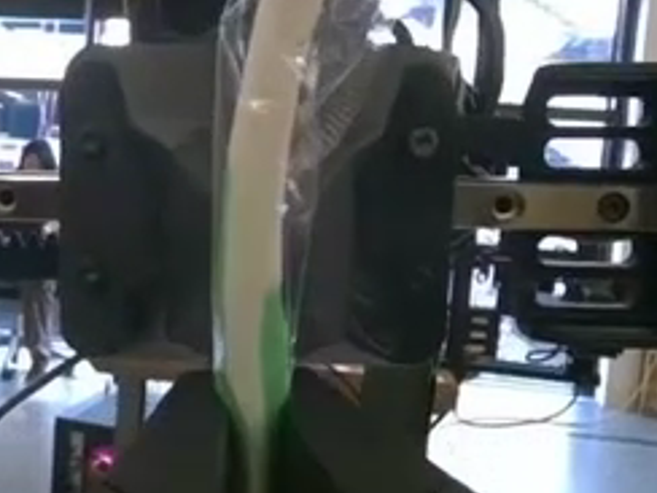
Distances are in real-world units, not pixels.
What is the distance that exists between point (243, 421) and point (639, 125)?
0.130m

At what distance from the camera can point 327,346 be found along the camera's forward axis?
0.508 feet

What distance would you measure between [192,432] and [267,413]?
0.037ft

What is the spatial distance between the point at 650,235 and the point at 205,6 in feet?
0.344

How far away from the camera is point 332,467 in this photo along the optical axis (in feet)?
0.256

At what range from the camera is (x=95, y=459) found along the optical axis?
7.478 feet

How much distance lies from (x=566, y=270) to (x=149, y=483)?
0.140m

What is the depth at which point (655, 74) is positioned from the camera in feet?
0.609

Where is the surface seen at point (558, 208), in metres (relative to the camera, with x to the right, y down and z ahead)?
(0.045, -0.008, 0.185)

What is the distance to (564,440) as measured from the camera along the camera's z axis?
13.413ft

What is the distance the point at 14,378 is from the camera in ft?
13.874

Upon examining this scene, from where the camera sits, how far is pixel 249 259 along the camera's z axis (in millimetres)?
93

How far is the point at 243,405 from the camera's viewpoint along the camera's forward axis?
0.093m

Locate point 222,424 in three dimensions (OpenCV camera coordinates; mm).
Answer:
(-11, 18, 87)

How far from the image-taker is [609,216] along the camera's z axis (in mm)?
189

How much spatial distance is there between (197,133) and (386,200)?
0.036 meters

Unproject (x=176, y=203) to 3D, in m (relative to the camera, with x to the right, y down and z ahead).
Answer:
(-0.027, -0.008, 0.154)
